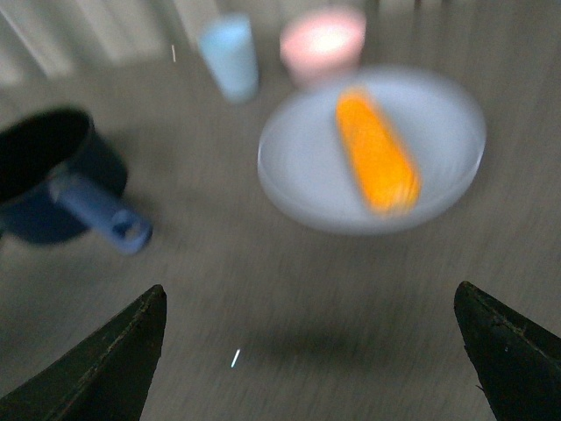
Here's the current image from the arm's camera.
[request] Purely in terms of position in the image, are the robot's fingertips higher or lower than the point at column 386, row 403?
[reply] Higher.
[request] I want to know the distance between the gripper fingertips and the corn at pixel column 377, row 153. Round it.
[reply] 24 cm.
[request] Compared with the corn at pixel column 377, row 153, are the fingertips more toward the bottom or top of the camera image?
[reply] Bottom.
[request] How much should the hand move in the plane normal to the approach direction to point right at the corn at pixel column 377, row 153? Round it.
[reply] Right: 8 cm / down: 4 cm.
